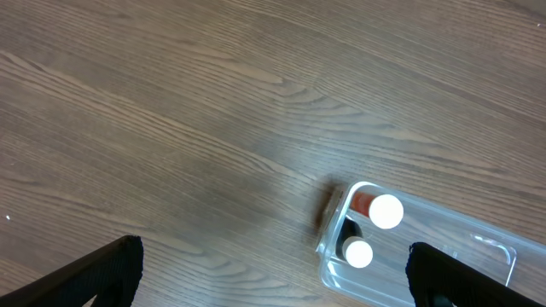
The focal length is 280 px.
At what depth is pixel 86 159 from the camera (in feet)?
1.343

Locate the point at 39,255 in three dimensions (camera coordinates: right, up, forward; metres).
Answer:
(-0.344, -0.148, 0.401)

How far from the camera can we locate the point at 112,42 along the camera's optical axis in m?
0.419

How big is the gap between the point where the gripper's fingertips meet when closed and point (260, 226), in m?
0.327

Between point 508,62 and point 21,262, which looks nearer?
point 21,262

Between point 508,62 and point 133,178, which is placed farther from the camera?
point 508,62

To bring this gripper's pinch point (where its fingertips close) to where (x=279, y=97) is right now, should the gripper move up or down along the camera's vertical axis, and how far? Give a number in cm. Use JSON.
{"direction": "up", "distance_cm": 12.0}

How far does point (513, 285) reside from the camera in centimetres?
42.2

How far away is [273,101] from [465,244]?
1.207 feet

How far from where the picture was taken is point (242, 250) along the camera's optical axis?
410 mm

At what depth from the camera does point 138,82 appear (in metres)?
0.417

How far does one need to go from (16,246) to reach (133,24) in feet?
1.220

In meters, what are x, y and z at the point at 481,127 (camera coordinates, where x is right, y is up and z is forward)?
(0.326, 0.042, 0.431)

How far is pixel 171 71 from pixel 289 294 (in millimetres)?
380

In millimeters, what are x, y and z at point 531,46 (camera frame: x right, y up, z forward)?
(412, 173, 440)

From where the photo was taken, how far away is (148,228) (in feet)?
1.337

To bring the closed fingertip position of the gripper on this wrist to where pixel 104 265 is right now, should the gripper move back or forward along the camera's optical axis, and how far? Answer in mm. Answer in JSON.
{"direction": "back", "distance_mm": 21}

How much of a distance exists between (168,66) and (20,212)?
30.6 centimetres

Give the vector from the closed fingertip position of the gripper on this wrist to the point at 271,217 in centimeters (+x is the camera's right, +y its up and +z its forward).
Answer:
(-0.3, -6.0, 31.9)

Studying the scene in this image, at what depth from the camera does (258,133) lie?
0.419 meters

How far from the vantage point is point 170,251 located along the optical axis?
0.407m

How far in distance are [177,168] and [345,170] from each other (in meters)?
0.251

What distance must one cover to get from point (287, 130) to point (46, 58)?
0.382m

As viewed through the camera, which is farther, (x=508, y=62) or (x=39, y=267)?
(x=508, y=62)

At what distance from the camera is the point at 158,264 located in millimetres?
406
